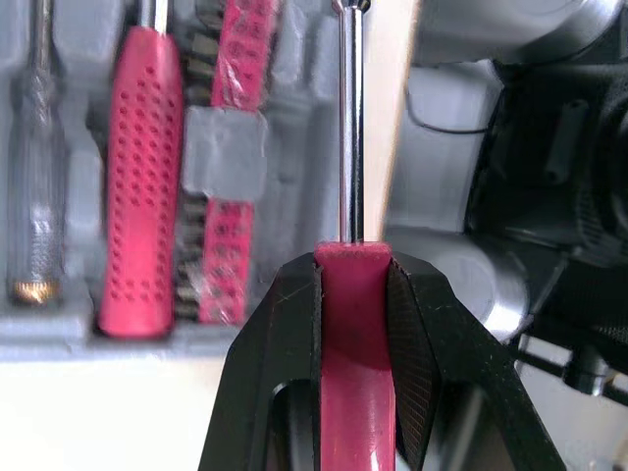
(1) Find the distance between the screwdriver at x=349, y=147 and the camera. Roughly is fine. Reply in plain English.
Solution: Around 0.09 m.
(2) quick check: the spot at pixel x=555, y=275 or the spot at pixel x=163, y=133 closer to cam? Reply in plain English.
Solution: The spot at pixel x=163, y=133 is closer.
(3) Looking at this photo, what's the depth of the spot at pixel x=555, y=242? Roughly is fine. Reply in plain English.
Solution: I'd estimate 0.29 m.
(4) how far between the screwdriver at x=349, y=147 and the spot at pixel x=163, y=133
Roughly is fine. Reply in plain English.
Solution: About 0.07 m apart.
(5) Between the spot at pixel x=164, y=303 and the spot at pixel x=403, y=75, what's closest to the camera? Reply in plain English.
Solution: That's the spot at pixel x=164, y=303.
(6) At what distance from the camera does the spot at pixel x=107, y=91 appear? Roughly is fine. Reply in plain English.
Solution: Its depth is about 0.12 m.
